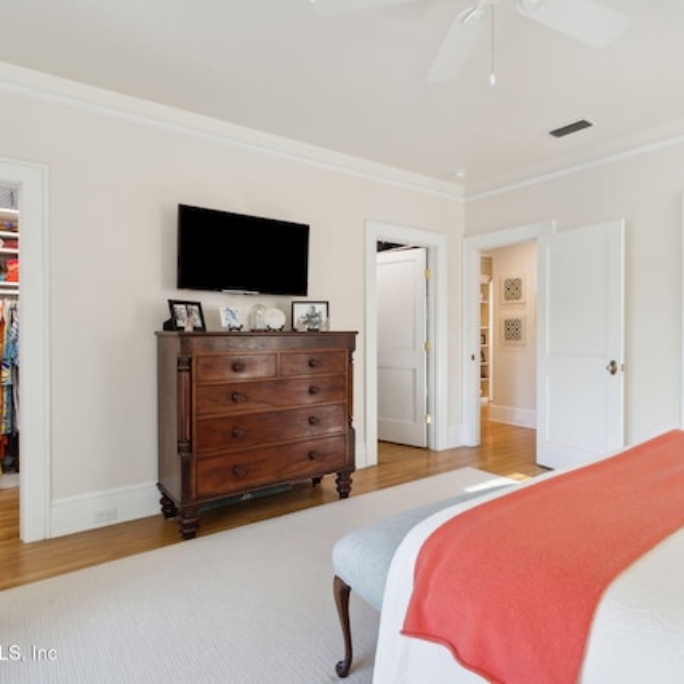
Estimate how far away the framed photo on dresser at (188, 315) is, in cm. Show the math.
Opposite edges: (169, 315), (203, 315)
Real span ≈ 22.4 cm
Apparent span = 203 - 169 = 34 px
Focal length ≈ 490 px
Distance from the camera = focal length × real span / apparent span = 490 × 22.4 / 34 = 322.8 cm
